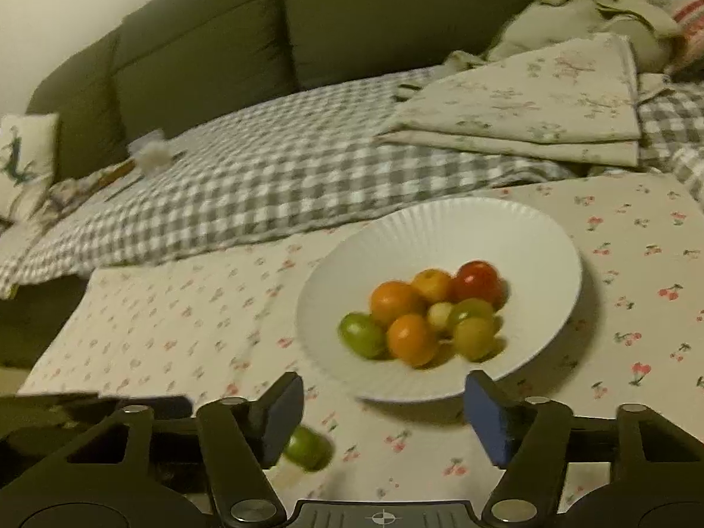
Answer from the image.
the green tomato near (359, 331) width (real) ... 25 mm
camera depth of the green tomato near (359, 331) ... 294 mm
max dimension of the green tomato near (359, 331) ... 37 mm
nearer to lens (the floral beige sheet near (663, 328) / the red tomato near (478, 279)) ... The floral beige sheet
